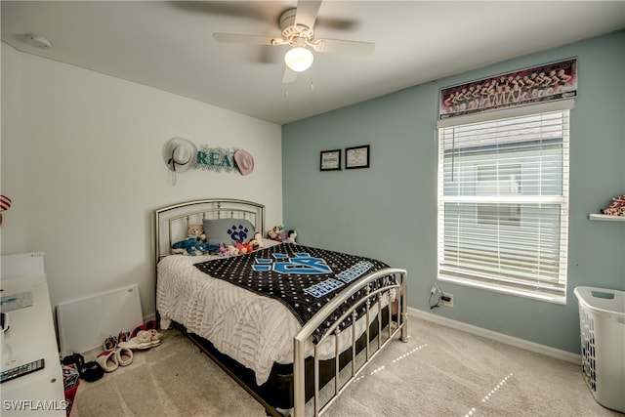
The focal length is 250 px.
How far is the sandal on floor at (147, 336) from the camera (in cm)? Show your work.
Opposite edges: (136, 335), (162, 336)
Actual span ≈ 23.5 cm
Span in the image = √((162 − 136)² + (336 − 335)²) = 26 px
Depth = focal length × actual span / span in the image = 250 × 23.5 / 26 = 226.0 cm
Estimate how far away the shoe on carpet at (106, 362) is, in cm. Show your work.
Opposite edges: (96, 360), (117, 355)
Actual span ≈ 16.7 cm
Span in the image = √((117 − 96)² + (360 − 355)²) = 22 px
Depth = focal length × actual span / span in the image = 250 × 16.7 / 22 = 189.8 cm
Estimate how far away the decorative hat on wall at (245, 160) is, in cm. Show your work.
Opposite edges: (242, 149), (242, 175)
Actual span ≈ 37.0 cm
Span in the image = 175 − 149 = 26 px
Depth = focal length × actual span / span in the image = 250 × 37.0 / 26 = 355.8 cm
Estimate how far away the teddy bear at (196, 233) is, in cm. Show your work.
Opposite edges: (187, 237), (206, 237)
Actual span ≈ 22.4 cm
Span in the image = 206 − 187 = 19 px
Depth = focal length × actual span / span in the image = 250 × 22.4 / 19 = 294.7 cm
